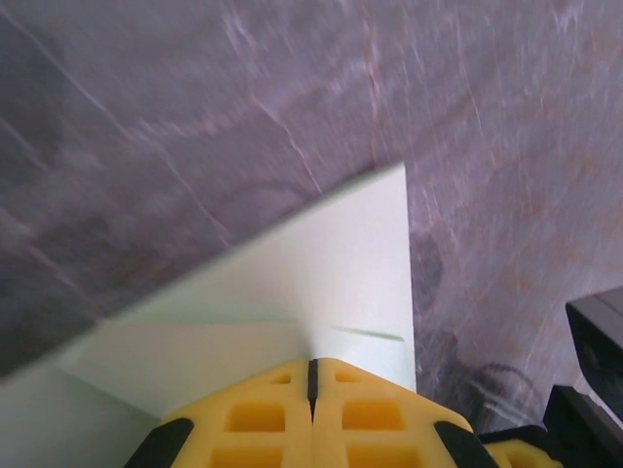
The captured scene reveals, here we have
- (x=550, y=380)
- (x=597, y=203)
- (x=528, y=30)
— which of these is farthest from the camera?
(x=550, y=380)

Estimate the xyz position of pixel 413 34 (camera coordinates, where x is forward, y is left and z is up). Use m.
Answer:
(0.092, -0.026, 0.048)

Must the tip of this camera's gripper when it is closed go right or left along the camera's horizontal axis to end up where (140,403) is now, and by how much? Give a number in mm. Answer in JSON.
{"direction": "left", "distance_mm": 30}

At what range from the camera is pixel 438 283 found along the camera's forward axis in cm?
13.2

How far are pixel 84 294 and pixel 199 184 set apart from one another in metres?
0.024

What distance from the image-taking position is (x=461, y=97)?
0.372 ft

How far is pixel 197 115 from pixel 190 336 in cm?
3.9

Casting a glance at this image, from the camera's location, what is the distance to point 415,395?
0.234ft

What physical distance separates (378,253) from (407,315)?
2.9 cm

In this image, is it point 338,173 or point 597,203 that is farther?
point 597,203

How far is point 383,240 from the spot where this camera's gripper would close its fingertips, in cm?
3.9

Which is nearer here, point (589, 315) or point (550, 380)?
point (589, 315)

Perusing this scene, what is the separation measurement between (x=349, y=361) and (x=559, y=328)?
0.831 feet

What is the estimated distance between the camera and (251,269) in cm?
7.6

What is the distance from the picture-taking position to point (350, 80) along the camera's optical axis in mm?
82

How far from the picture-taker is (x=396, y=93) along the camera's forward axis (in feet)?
0.306

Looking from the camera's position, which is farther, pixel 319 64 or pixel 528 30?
pixel 528 30

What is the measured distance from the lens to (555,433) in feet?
0.593

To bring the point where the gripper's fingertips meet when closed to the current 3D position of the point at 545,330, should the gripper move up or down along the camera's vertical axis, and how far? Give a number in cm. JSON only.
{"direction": "down", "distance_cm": 2.9}

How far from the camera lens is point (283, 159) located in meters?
0.075

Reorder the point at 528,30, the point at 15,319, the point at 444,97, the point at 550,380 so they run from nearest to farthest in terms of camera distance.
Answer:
the point at 15,319 → the point at 444,97 → the point at 528,30 → the point at 550,380

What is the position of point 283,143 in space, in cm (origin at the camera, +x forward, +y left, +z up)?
(7.4, 0.4, 1.8)

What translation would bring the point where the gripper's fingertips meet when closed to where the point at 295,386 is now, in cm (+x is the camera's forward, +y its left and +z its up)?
(-1.9, 0.3, 0.5)

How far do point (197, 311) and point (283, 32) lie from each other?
53 mm

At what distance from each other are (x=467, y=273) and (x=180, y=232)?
11.8cm

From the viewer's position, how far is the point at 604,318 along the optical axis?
13.2 cm

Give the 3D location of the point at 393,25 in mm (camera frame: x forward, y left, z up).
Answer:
(87, -20, 48)
